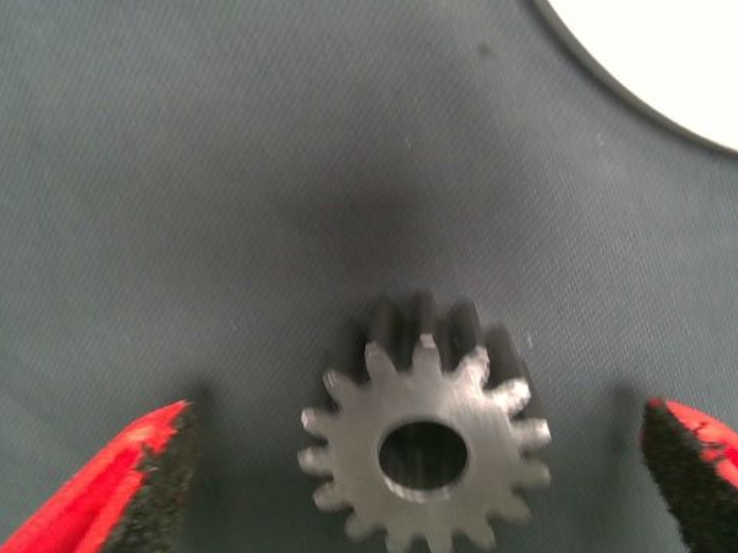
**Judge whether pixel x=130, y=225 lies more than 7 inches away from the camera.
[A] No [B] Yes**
[A]

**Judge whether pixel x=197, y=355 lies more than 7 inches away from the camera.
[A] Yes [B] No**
[B]

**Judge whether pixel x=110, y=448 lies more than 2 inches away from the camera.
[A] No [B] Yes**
[B]

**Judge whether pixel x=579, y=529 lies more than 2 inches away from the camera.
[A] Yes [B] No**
[A]

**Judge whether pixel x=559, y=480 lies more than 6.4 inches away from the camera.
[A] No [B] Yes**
[A]

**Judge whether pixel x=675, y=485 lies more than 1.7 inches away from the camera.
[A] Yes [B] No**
[A]

